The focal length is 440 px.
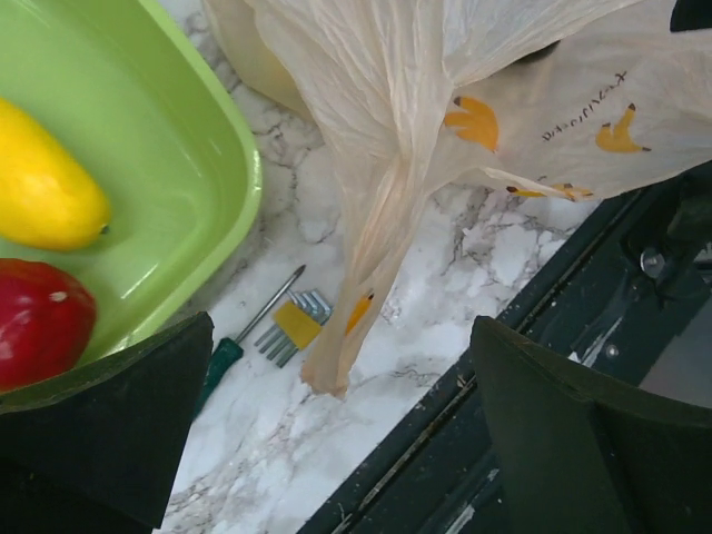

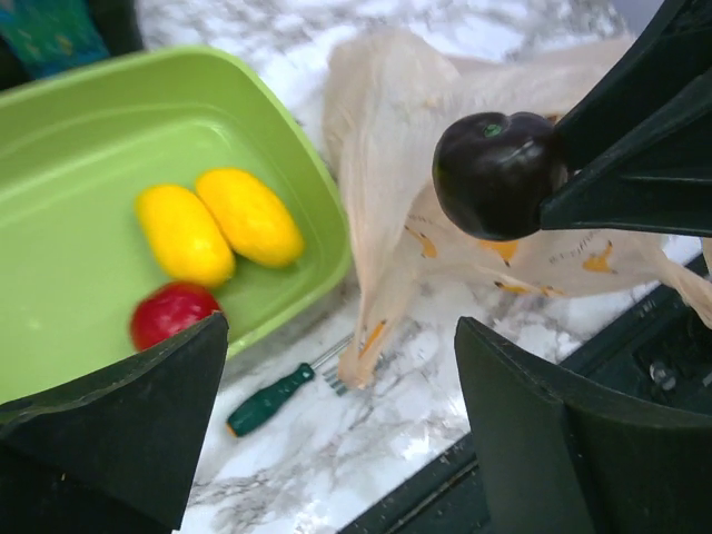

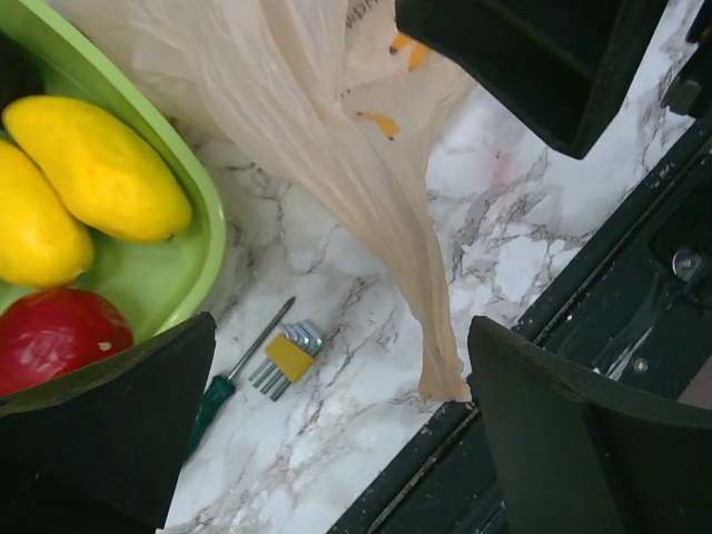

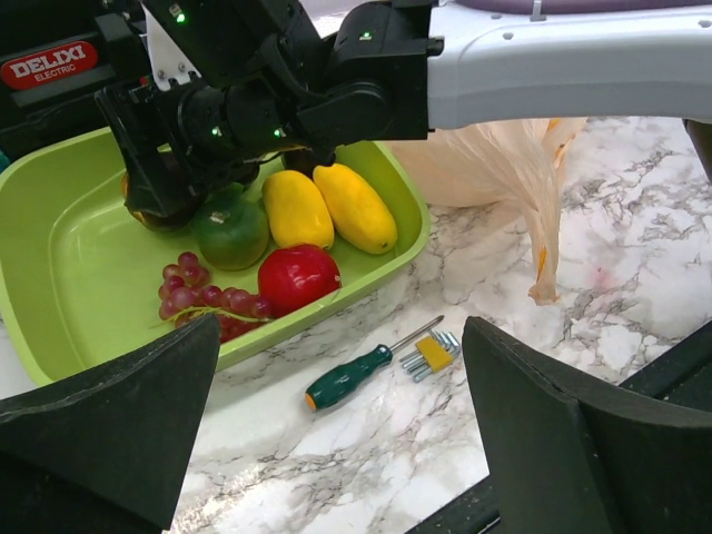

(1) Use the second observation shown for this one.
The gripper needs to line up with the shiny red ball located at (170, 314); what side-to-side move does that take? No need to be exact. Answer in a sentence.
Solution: In the left-right direction, the shiny red ball located at (170, 314) is displaced from the claw by 0.14 meters left.
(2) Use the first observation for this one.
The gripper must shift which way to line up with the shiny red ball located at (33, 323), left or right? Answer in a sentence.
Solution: Relative to my fingers, the shiny red ball located at (33, 323) is on my left.
